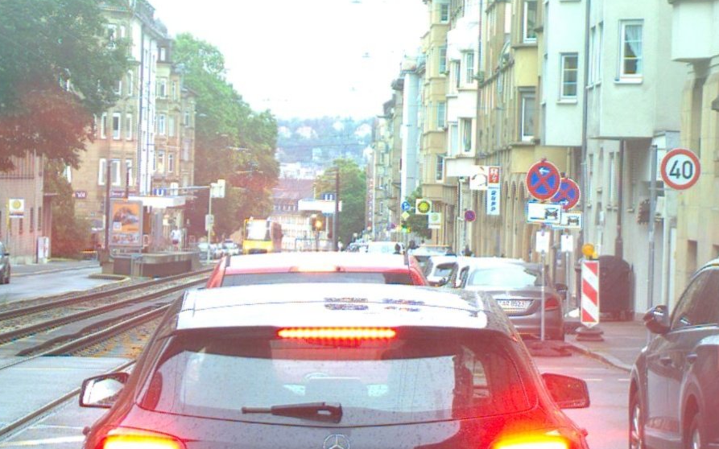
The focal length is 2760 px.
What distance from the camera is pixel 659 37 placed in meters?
58.2

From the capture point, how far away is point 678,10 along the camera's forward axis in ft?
189

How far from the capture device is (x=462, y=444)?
8.40 metres

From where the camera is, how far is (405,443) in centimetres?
841

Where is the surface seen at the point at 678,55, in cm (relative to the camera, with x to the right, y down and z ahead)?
(665, -351, 5767)

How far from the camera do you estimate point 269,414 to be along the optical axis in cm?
853

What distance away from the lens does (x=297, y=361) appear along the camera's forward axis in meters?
8.50

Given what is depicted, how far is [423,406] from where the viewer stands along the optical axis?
8.42m

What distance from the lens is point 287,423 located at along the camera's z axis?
27.7 feet

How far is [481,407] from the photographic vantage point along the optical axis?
27.7 ft
